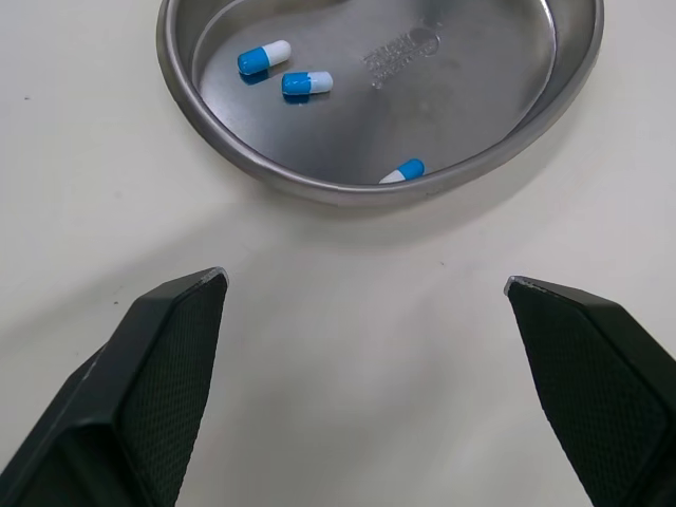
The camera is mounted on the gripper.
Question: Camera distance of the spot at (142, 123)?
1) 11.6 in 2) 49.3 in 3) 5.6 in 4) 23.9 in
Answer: 3

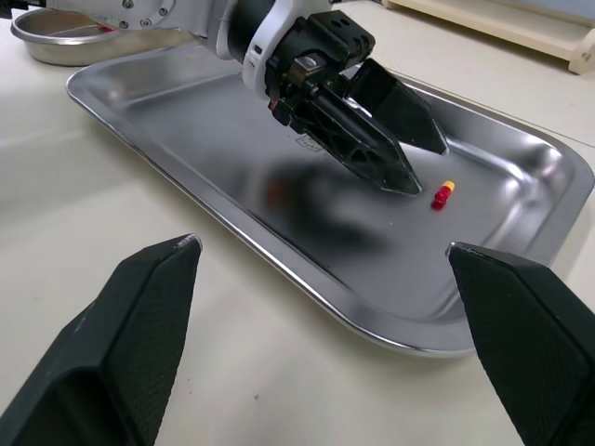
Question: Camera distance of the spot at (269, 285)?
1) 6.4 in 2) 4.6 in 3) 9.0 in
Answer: 1

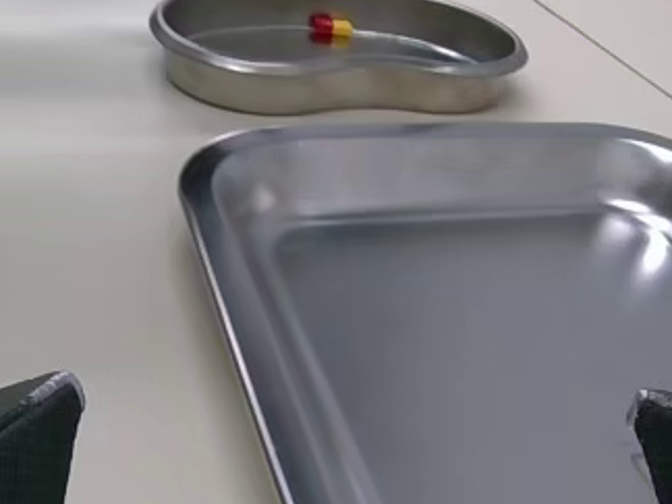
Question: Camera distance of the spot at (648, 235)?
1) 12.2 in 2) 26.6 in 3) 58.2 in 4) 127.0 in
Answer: 1

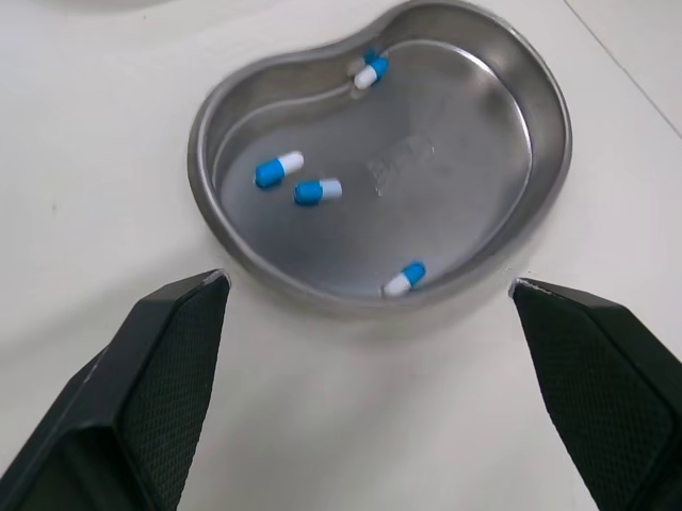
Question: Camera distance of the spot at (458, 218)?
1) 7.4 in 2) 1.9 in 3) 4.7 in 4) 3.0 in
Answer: 1

